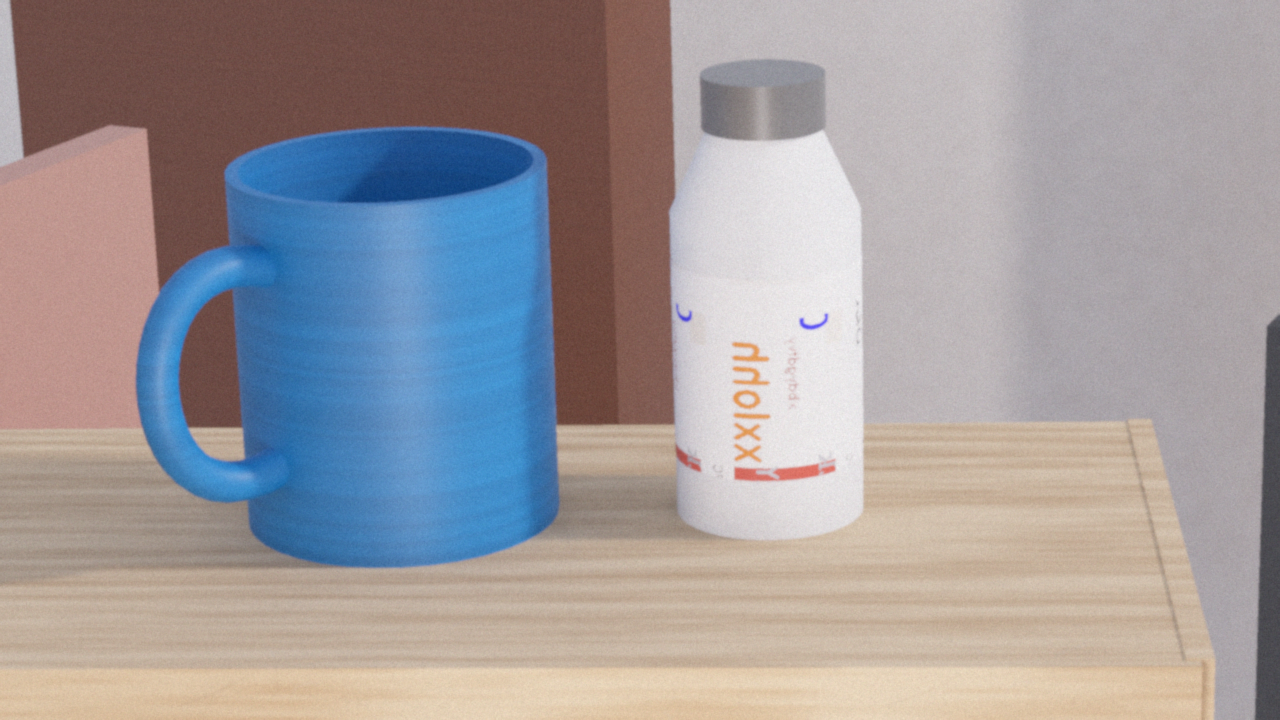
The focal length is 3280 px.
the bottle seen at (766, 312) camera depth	77 cm
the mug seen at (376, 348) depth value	76 cm
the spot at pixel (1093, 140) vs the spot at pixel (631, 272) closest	the spot at pixel (631, 272)
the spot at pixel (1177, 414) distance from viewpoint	356 cm
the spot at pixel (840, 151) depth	356 cm
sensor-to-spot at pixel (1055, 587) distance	76 cm
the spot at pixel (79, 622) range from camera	75 cm
